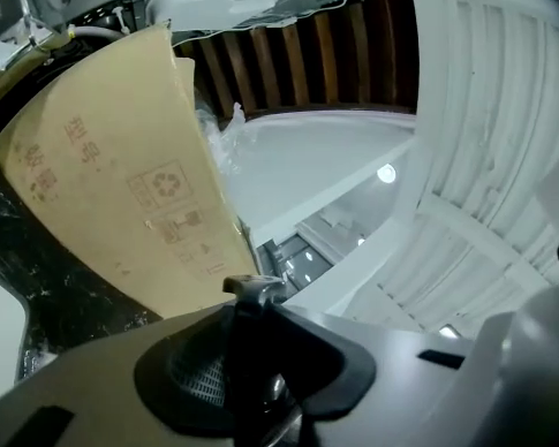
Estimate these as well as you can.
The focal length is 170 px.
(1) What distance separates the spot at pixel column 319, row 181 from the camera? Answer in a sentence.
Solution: The camera is separated from the spot at pixel column 319, row 181 by 82.6 cm.
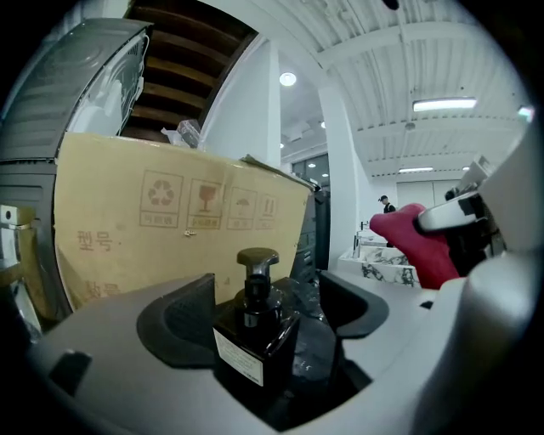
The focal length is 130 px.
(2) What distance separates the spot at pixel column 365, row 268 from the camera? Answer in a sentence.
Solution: The camera is separated from the spot at pixel column 365, row 268 by 51.2 cm.
